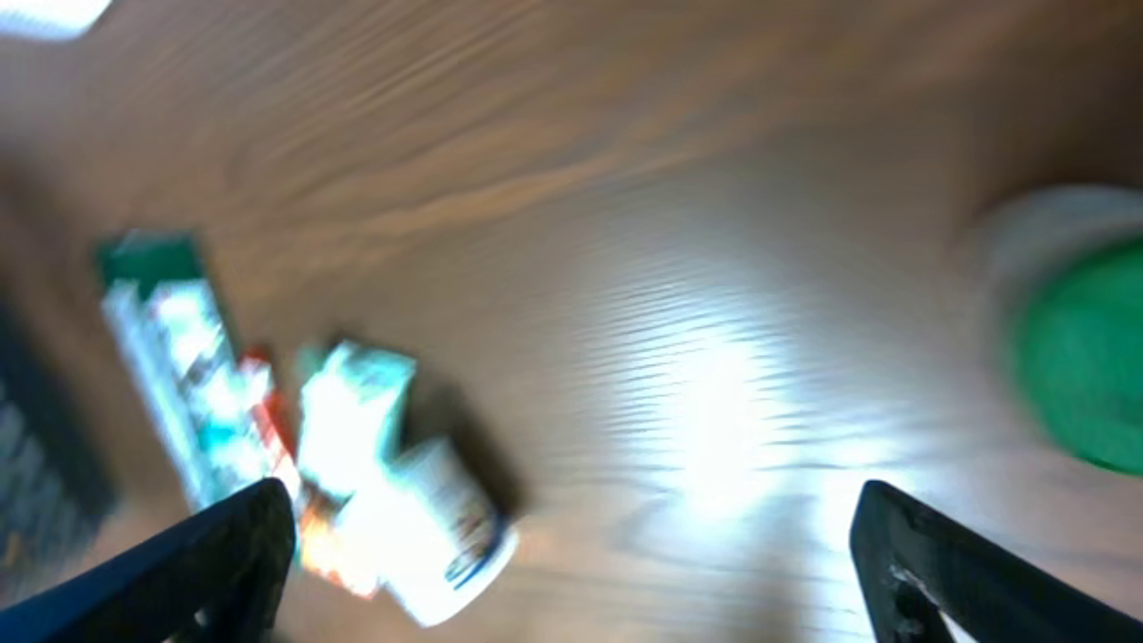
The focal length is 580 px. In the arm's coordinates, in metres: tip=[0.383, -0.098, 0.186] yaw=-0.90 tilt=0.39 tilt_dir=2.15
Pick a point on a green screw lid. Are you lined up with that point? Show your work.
Green screw lid: pixel (1081, 324)
Going straight down, the gripper lands at: (734, 243)
Error right in the image ≈ 0.100 m
Error up in the image ≈ 0.010 m (measured in the arm's xy plane; from this camera angle, the point appears below the landing spot)
Image right, in the arm's axes = (cos(yaw), sin(yaw)) = (cos(-0.90), sin(-0.90)) = (0.622, -0.783)
Image up, in the arm's axes = (-sin(yaw), cos(yaw)) = (0.783, 0.622)
Move = error right · image right + error up · image up = 0.100 · (0.622, -0.783) + 0.010 · (0.783, 0.622) = (0.070, -0.072) m
Goal = tip + move = (0.383, -0.098) + (0.070, -0.072) = (0.453, -0.170) m
Distance to move = √(0.070² + (-0.072)²) = 0.100 m
Lined up (within 0.02 m)? 0.100 ≥ 0.02, so no
